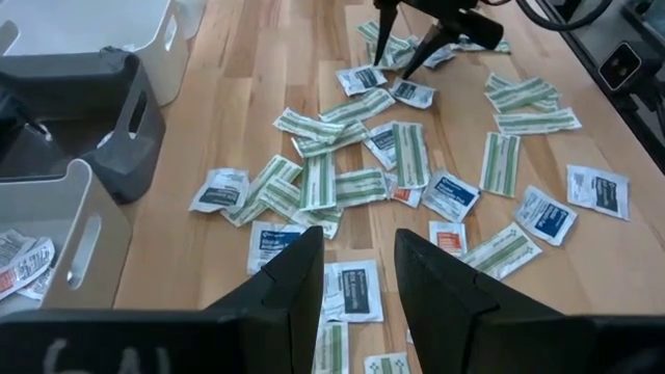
Measured along the approach axis, the fingertips are short of the green-and-white strip packet at x=502, y=144 by 27.0 centimetres.
Checking the green-and-white adhesive bandage packet at x=497, y=258 against the white packet at x=543, y=216, the one nearer my gripper is the green-and-white adhesive bandage packet.
The lateral offset of the green-and-white strip packet at x=502, y=144 from the gripper fingertips is 17.5 centimetres to the right.
